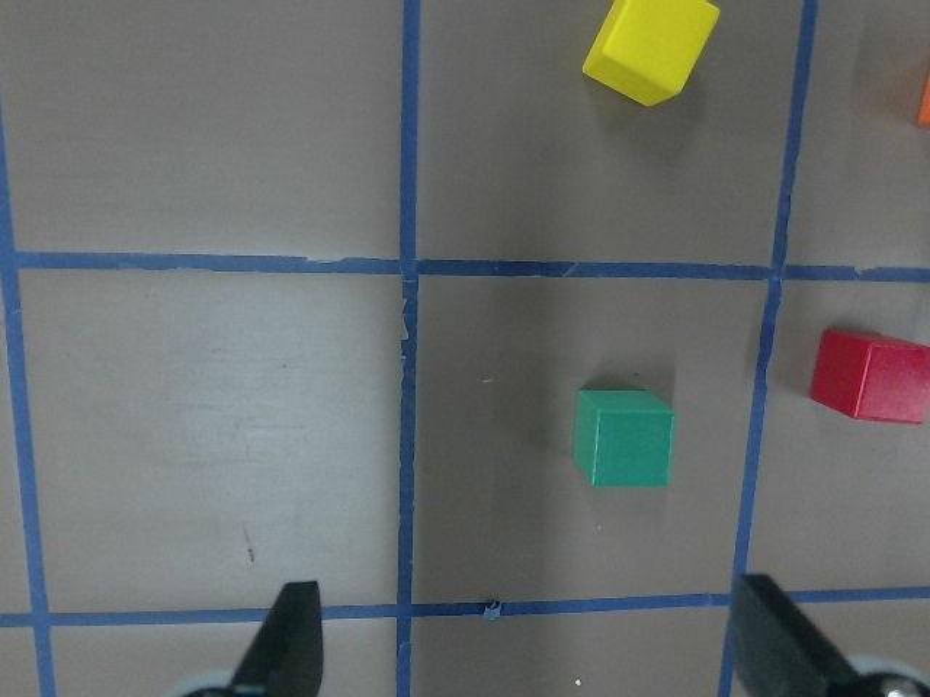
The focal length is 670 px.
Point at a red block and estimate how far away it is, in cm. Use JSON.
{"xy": [869, 376], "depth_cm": 41.4}
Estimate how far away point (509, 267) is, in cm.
42.8
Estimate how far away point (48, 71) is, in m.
0.382
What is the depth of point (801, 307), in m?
0.452
